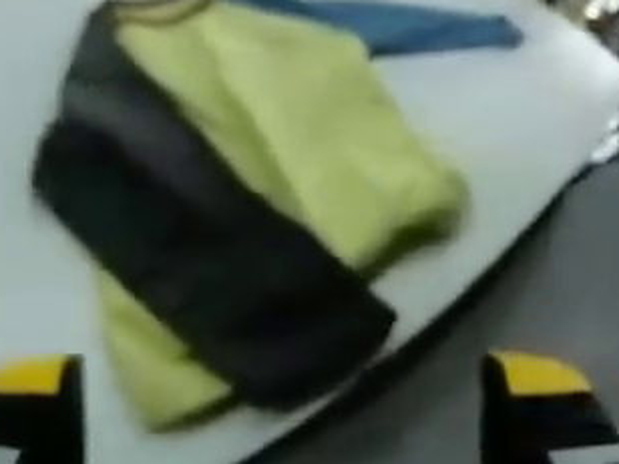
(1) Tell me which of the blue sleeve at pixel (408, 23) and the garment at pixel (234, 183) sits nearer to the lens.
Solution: garment
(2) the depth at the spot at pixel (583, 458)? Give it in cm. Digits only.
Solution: 5.9
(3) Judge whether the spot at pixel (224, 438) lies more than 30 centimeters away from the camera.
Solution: no
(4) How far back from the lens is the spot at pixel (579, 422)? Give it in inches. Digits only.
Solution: 2.7
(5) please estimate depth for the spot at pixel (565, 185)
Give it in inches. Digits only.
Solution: 14.6
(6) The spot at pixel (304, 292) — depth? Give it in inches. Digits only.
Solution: 9.1
